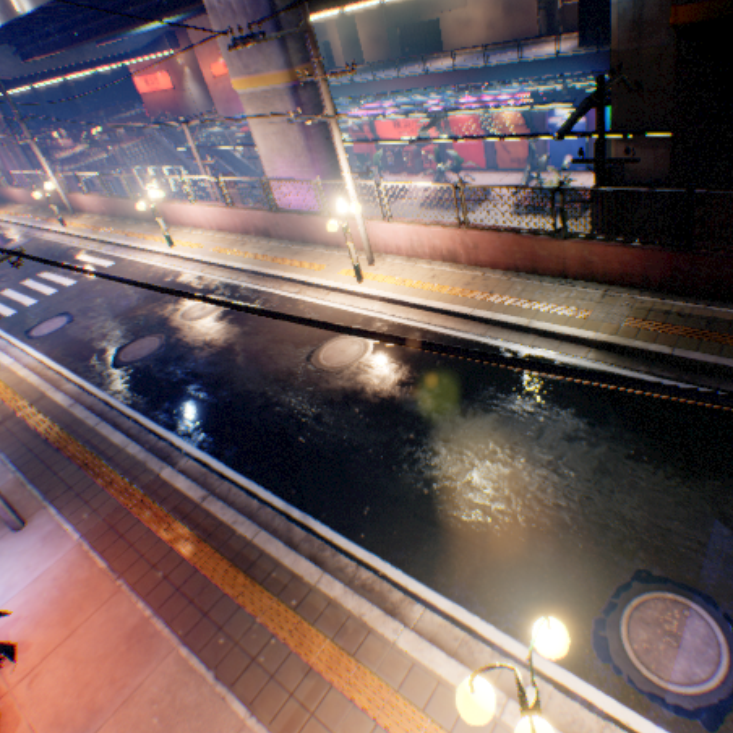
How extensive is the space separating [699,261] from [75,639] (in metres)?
11.9

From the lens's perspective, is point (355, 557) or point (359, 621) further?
point (355, 557)

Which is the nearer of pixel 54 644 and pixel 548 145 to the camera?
pixel 54 644

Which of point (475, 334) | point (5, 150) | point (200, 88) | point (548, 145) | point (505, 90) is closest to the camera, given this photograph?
point (475, 334)

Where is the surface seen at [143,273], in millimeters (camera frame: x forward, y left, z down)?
(19291, 8090, -3498)

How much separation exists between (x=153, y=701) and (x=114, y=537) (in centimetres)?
296

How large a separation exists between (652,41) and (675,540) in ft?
58.0

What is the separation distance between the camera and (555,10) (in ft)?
147

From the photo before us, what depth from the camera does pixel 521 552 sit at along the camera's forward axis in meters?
7.09

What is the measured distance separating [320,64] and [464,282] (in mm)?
6219

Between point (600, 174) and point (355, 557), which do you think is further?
point (600, 174)

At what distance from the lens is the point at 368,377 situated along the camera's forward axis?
10958 mm

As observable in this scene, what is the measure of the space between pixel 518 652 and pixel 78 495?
794cm

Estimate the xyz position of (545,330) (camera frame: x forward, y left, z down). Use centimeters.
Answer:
(1038, -369, -77)

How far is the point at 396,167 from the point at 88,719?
40.1 meters

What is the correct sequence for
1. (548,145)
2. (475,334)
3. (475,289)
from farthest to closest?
(548,145), (475,289), (475,334)

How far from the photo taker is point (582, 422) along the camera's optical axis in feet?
28.0

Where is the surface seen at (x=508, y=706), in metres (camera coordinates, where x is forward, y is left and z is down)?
(5.63, -1.48, 3.45)

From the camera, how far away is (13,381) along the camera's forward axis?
14280 mm

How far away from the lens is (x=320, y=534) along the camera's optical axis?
26.9 feet

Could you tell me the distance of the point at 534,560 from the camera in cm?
696

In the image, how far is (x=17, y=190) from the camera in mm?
33752

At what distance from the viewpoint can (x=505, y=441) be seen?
340 inches
